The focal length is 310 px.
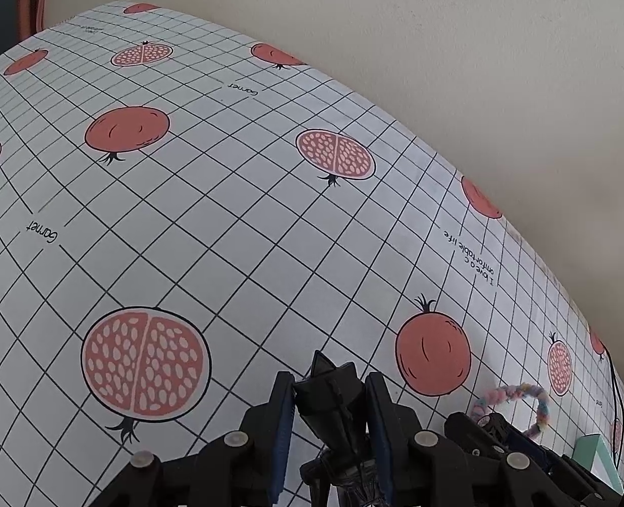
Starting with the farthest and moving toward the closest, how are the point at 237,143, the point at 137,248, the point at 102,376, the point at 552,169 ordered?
the point at 552,169, the point at 237,143, the point at 137,248, the point at 102,376

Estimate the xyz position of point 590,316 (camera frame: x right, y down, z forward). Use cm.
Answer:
(52.2, 9.4, 39.8)

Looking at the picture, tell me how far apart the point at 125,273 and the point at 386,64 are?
37.5 centimetres

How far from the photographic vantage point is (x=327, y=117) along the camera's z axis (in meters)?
0.311

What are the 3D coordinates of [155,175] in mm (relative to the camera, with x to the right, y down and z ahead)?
(-113, -60, 201)

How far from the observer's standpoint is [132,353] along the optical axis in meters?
0.143

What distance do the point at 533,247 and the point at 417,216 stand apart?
275 mm

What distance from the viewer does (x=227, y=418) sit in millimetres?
143

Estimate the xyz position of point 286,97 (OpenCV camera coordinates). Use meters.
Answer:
(-0.029, -0.169, 0.305)

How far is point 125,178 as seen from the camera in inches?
7.54

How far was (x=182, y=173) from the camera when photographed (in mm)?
210

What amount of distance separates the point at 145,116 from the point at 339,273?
21.7 centimetres

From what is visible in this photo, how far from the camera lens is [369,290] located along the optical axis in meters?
0.219

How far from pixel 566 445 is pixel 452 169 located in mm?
398

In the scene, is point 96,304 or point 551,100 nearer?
point 96,304

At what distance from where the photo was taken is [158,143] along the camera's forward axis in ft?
0.713

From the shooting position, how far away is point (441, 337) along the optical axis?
22.8 centimetres

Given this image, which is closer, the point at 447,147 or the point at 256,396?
the point at 256,396

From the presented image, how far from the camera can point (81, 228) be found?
161 millimetres

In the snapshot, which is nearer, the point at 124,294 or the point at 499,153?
the point at 124,294

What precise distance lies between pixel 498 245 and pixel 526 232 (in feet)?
0.413

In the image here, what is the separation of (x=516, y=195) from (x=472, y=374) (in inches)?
11.38

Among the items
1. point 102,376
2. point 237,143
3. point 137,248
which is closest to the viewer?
point 102,376
